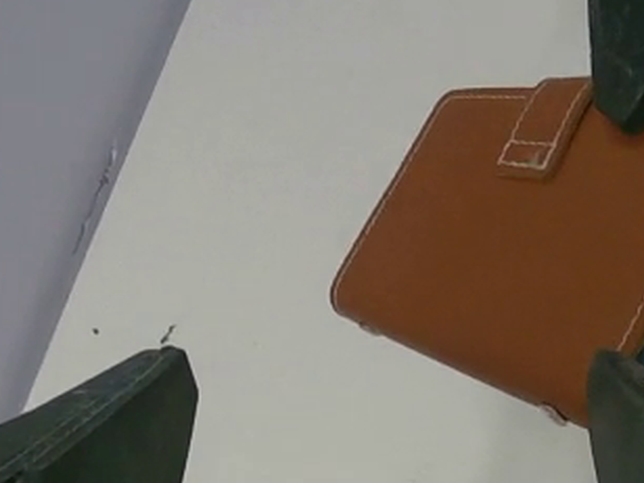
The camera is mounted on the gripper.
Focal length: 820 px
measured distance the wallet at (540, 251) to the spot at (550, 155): 1 in
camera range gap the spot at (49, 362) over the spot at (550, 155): 19 in
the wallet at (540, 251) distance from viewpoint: 7 in
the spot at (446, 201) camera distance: 8 in
